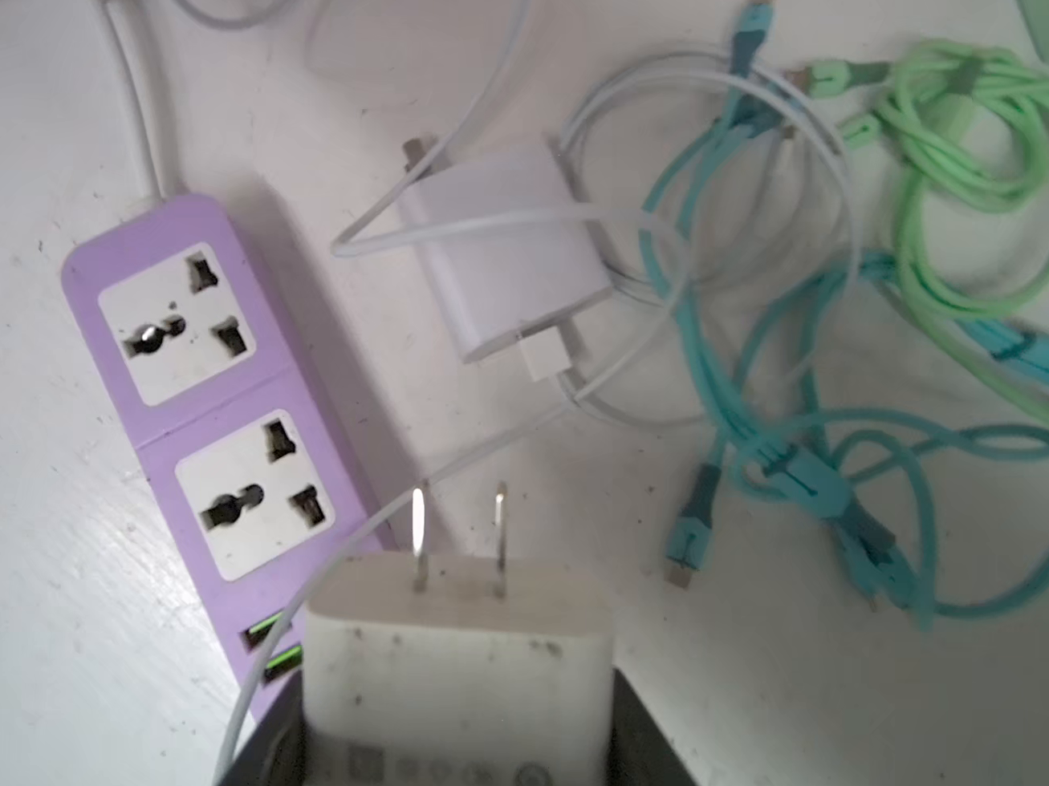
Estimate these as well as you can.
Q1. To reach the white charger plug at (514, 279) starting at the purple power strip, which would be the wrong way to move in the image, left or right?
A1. left

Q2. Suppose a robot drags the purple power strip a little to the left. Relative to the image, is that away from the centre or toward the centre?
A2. away from the centre

